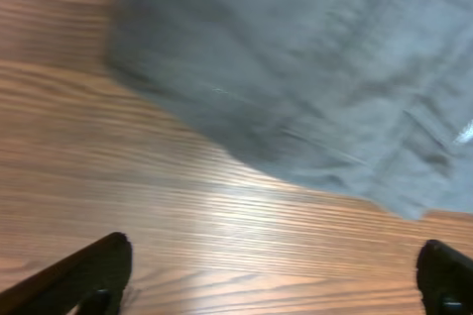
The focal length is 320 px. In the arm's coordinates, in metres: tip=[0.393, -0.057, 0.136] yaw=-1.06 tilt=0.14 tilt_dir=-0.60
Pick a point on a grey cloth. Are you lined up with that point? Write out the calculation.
Grey cloth: at (331, 61)
Going straight down, the gripper lands at: (250, 106)
Offset right in the picture ≈ 0.056 m
Offset up in the picture ≈ 0.030 m
Picture right, in the arm's axes = (cos(yaw), sin(yaw)) = (cos(-1.06), sin(-1.06)) = (0.489, -0.872)
Picture up, in the arm's axes = (-sin(yaw), cos(yaw)) = (0.872, 0.489)
Move = offset right · picture right + offset up · picture up = 0.056 · (0.489, -0.872) + 0.030 · (0.872, 0.489) = (0.054, -0.034) m
Goal = tip + move = (0.393, -0.057) + (0.054, -0.034) = (0.447, -0.091) m
Length of the move = √(0.054² + (-0.034)²) = 0.064 m
Lined up (within 0.02 m)? 0.064 ≥ 0.02, so no
